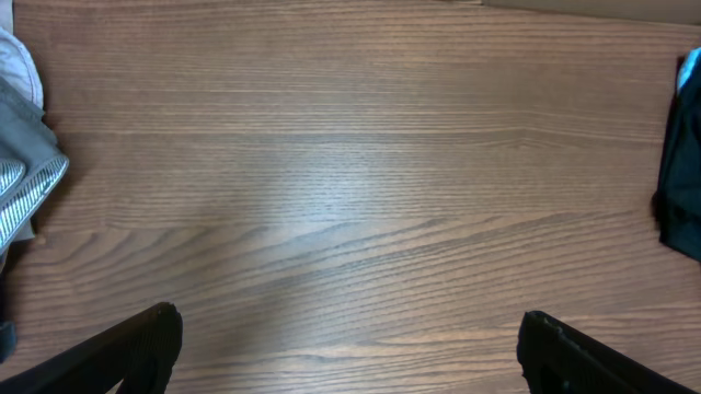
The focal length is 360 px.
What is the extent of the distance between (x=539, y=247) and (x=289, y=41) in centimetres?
36.0

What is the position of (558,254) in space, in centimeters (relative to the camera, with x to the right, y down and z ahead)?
(24.1, 6.6, 41.4)

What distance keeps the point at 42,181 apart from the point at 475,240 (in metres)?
0.39

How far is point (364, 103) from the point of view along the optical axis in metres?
0.38

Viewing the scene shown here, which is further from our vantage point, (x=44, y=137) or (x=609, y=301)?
(x=609, y=301)

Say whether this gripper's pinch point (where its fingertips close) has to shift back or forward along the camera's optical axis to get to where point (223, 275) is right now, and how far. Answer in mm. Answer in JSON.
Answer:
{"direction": "forward", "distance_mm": 236}

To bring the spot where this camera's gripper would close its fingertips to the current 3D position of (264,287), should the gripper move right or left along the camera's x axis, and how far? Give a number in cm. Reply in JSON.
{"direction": "left", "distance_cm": 8.2}

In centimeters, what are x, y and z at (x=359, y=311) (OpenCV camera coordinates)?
(0.8, 11.3, 35.5)

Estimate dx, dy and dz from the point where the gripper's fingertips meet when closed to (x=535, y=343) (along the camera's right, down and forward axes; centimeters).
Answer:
(4.7, 0.2, -0.7)

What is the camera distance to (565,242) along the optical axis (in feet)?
1.37

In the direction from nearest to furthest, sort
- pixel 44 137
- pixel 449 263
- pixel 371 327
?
1. pixel 44 137
2. pixel 371 327
3. pixel 449 263

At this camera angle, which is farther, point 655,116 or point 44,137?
point 655,116

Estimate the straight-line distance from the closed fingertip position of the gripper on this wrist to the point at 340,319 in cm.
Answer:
26.9

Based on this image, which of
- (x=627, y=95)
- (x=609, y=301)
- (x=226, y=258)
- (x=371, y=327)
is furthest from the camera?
(x=627, y=95)

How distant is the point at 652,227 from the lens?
449 millimetres

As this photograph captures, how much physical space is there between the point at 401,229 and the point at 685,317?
1.291ft

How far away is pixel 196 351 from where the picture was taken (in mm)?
319

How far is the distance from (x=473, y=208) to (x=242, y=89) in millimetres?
275

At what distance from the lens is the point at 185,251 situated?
1.069 ft

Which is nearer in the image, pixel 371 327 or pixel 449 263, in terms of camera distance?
pixel 371 327

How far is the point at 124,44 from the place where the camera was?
1.091 ft

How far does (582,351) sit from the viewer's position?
71 mm

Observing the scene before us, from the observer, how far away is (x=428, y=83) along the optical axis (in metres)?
0.40

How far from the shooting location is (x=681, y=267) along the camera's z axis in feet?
1.48

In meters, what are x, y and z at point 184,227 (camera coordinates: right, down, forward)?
(-0.155, 0.027, 0.328)

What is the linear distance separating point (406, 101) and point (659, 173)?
0.36m

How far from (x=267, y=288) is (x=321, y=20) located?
0.28 meters
